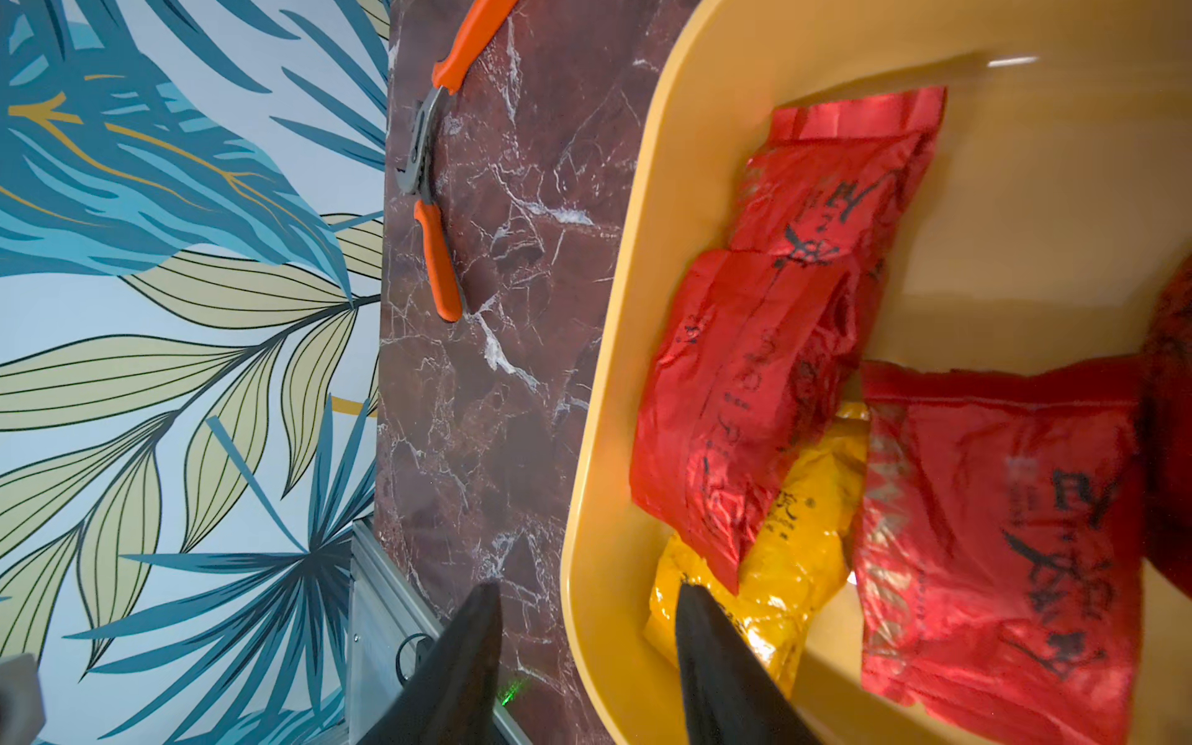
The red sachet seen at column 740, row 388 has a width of 61 mm.
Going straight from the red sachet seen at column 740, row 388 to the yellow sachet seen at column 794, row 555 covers 56 mm.
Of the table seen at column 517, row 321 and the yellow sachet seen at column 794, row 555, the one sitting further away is the table.
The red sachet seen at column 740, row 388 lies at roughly 125 mm from the camera.
